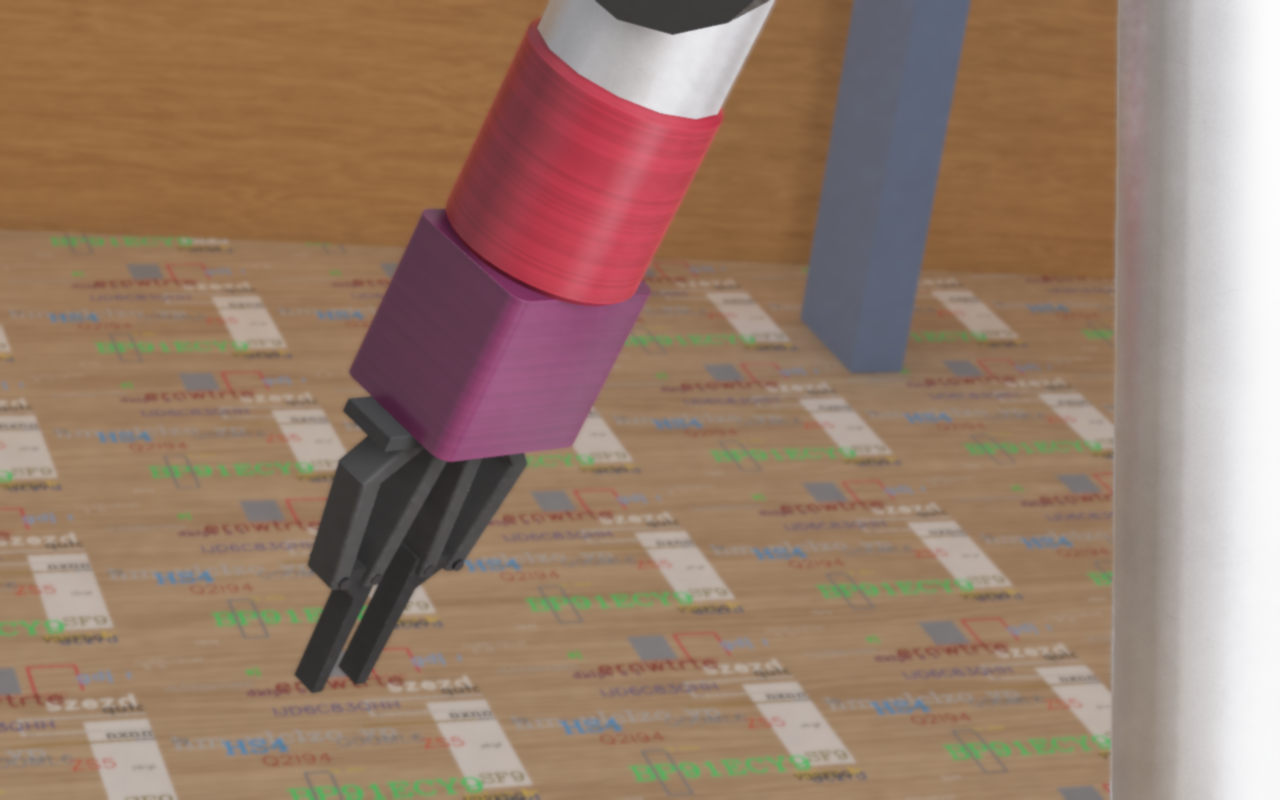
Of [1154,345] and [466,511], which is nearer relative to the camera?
[1154,345]

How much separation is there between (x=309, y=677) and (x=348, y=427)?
8.929ft

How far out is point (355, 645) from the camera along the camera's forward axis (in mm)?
1065

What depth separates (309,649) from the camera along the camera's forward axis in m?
1.05

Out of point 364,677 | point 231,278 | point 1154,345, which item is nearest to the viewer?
point 1154,345

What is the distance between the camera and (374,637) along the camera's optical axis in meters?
1.06

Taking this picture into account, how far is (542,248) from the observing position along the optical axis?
949 mm

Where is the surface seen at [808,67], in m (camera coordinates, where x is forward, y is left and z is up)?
(4.354, -0.243, 0.480)

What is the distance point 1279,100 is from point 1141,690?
0.18 meters

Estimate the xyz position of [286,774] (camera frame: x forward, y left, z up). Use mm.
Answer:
(3002, 352, -373)

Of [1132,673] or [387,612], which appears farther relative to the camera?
[387,612]

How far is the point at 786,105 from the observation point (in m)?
4.37

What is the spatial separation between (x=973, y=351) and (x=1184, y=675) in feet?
11.15

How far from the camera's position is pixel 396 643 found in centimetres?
327.5

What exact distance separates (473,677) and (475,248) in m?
2.30

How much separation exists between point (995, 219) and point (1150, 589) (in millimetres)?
3674

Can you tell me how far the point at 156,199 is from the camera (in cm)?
422.5

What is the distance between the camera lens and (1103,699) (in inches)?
132.90

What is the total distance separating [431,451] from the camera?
3.203 feet

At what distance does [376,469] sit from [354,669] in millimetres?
106

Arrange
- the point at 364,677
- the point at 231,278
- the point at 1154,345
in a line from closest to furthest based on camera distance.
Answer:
the point at 1154,345 < the point at 364,677 < the point at 231,278

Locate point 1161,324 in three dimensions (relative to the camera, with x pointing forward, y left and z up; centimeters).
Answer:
(85.7, -14.8, 2.1)

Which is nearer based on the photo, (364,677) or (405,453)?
(405,453)
